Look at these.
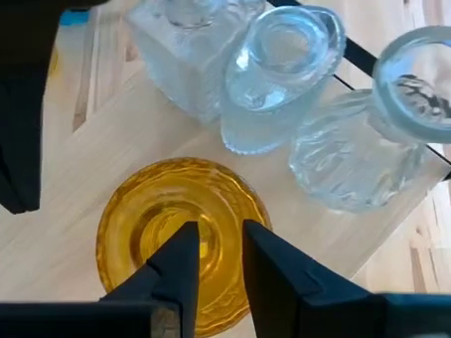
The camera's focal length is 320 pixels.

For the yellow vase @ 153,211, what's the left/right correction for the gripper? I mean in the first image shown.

2.4cm to the left

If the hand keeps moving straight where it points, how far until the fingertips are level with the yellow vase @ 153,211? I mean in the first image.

1.4cm

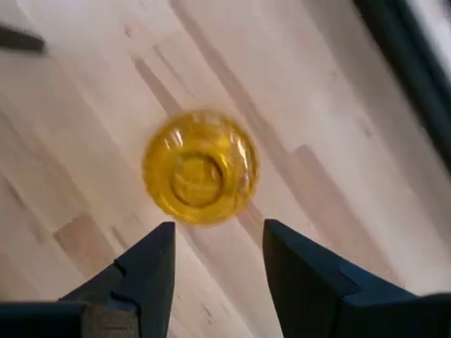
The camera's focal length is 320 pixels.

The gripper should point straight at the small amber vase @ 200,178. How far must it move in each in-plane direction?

0.6cm to the left; 0.4cm up

